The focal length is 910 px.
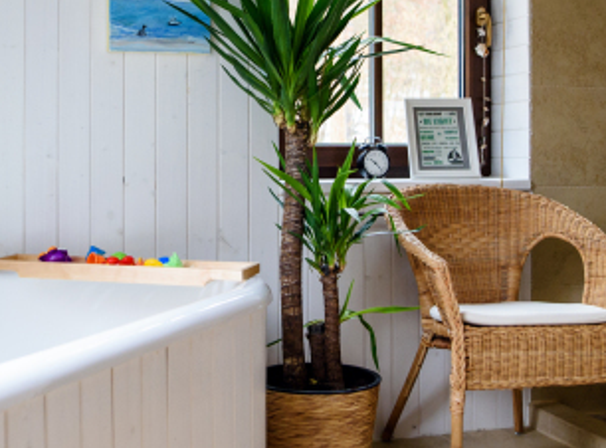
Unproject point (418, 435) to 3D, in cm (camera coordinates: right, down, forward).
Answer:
(39, 70, 315)

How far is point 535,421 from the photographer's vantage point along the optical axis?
10.6 feet

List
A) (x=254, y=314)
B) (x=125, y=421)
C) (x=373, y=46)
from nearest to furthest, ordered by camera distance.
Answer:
1. (x=125, y=421)
2. (x=254, y=314)
3. (x=373, y=46)

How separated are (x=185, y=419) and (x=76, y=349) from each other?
43 cm

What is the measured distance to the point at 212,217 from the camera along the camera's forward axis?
2897 mm

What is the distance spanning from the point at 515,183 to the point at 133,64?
134 centimetres

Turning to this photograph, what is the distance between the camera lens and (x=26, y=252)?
2.72 metres

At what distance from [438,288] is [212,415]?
2.62 feet

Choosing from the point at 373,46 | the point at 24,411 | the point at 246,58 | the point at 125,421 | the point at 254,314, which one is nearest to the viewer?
the point at 24,411

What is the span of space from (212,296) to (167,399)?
0.40 m

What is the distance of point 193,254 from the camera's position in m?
2.89

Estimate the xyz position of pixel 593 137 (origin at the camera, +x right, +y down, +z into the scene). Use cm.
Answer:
(101, -30, 319)

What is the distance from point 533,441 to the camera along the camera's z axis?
3.11 metres

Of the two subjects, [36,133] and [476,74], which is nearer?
[36,133]

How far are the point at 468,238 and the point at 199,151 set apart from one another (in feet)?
2.99

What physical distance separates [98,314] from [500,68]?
5.55 ft

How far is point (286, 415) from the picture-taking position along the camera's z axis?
100 inches

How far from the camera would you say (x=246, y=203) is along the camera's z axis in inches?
115

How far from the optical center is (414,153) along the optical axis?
10.1ft

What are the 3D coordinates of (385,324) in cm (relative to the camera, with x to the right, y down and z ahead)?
(27, 33, 308)

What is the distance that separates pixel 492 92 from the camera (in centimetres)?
330

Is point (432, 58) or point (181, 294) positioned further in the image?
point (432, 58)

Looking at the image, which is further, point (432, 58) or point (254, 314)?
point (432, 58)
